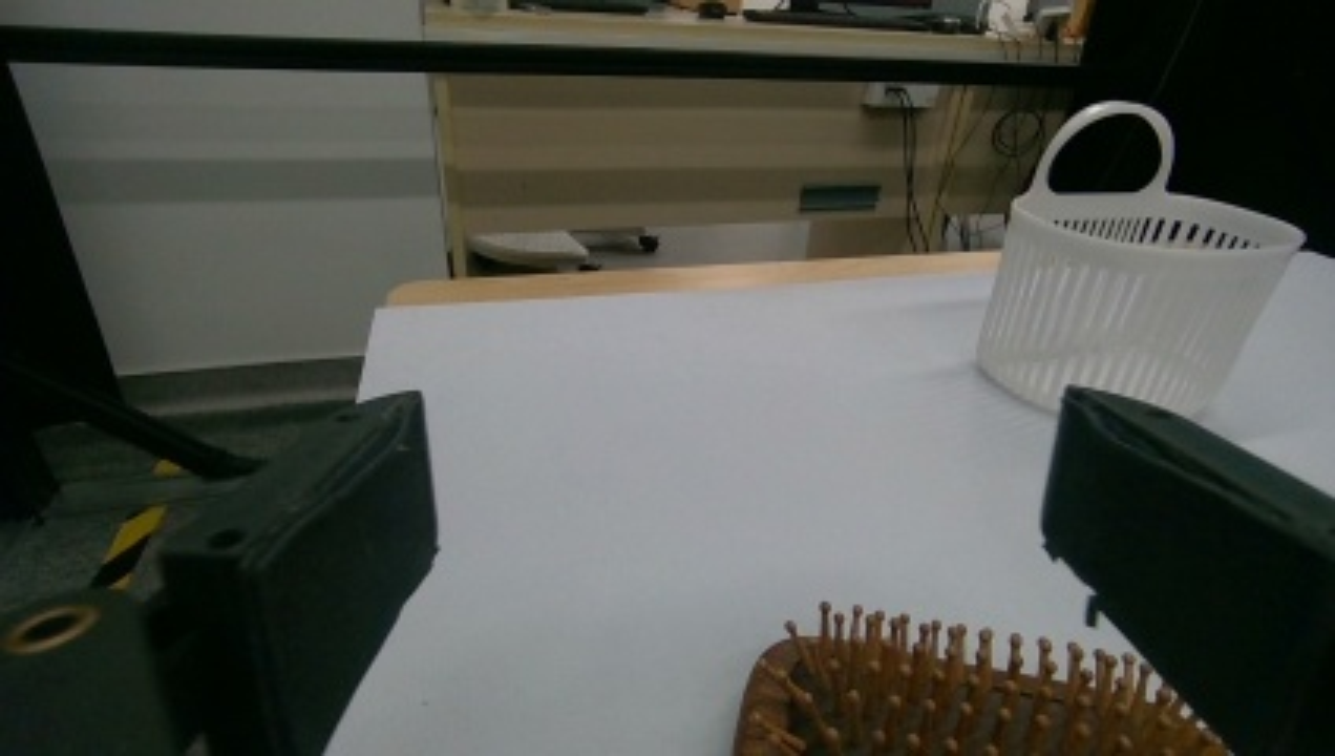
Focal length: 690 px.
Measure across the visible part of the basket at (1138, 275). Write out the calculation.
Physical size ≈ 12.8 cm
Opposite edges: (1012, 211), (1242, 341)
Size in pixels = √((1242 − 1012)² + (341 − 211)²) = 264 px
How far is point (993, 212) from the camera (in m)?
1.754
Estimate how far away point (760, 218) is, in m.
1.612
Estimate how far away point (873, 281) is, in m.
0.505
